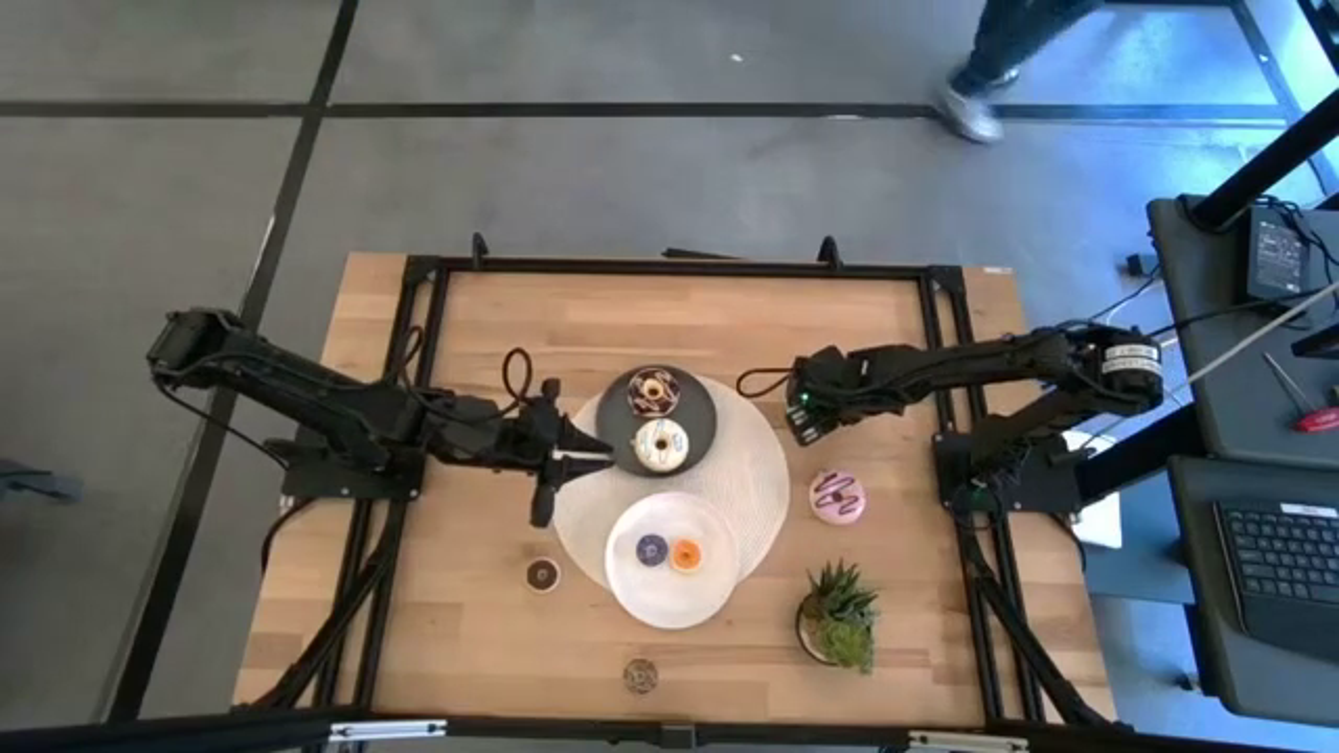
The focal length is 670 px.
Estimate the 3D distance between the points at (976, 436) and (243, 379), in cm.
91.7
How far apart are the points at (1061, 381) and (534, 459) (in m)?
0.58
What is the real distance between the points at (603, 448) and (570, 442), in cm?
4.3
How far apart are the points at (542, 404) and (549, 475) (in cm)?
8.7
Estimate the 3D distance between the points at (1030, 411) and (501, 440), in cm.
65.6
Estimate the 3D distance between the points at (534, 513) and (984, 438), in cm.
60.3
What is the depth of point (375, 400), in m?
0.75
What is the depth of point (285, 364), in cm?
72.0
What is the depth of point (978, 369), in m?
0.74
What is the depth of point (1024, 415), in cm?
85.1
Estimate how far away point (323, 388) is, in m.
0.73
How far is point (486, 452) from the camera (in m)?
0.78
